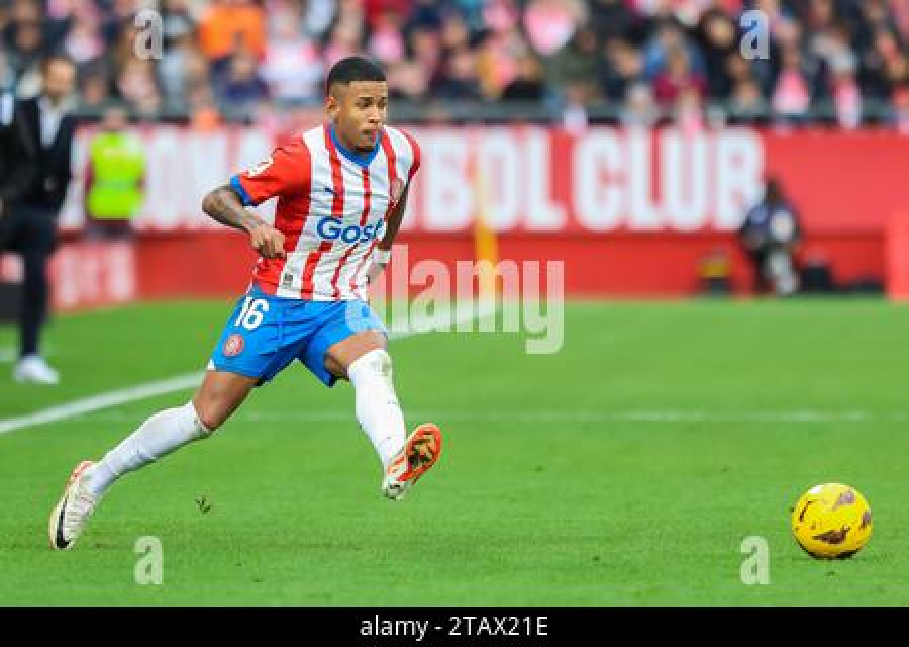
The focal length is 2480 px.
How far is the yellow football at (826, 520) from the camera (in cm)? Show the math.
Endpoints: (790, 520), (872, 520)
Physical size ≈ 30.4 cm
Size in the image = 872 - 790 = 82 px
Distance from the camera = focal length * physical size / size in the image = 2480 * 30.4 / 82 = 919.4 cm
